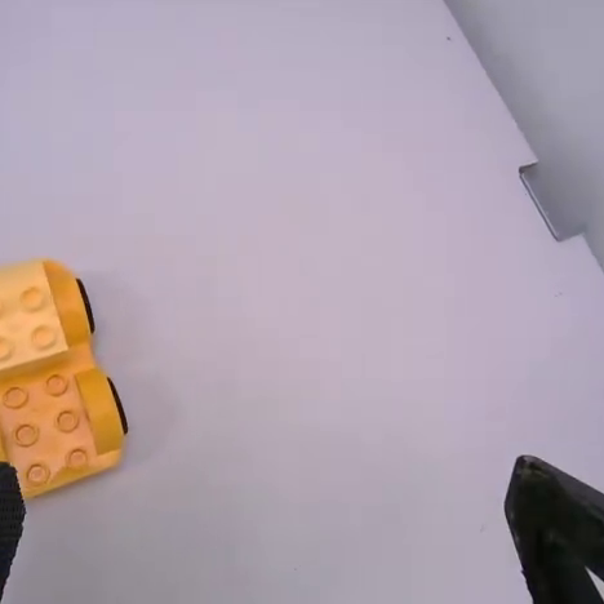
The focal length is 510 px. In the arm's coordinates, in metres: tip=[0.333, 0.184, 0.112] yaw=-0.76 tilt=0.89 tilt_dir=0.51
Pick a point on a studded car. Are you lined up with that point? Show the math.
Studded car: at (29, 374)
Where the gripper would land if lowered vertically: (152, 499)
Offset right in the image ≈ -0.057 m
Offset up in the image ≈ 0.047 m
Image right, in the arm's axes = (cos(yaw), sin(yaw)) = (cos(-0.76), sin(-0.76)) = (0.725, -0.689)
Image up, in the arm's axes = (-sin(yaw), cos(yaw)) = (0.689, 0.725)
Move = offset right × image right + offset up × image up = -0.057 × (0.725, -0.689) + 0.047 × (0.689, 0.725) = (-0.009, 0.073) m
Goal = tip + move = (0.333, 0.184) + (-0.009, 0.073) = (0.324, 0.257) m
Length of the move = √((-0.009)² + 0.073²) = 0.074 m
Lined up (within 0.02 m)? 0.074 ≥ 0.02, so no
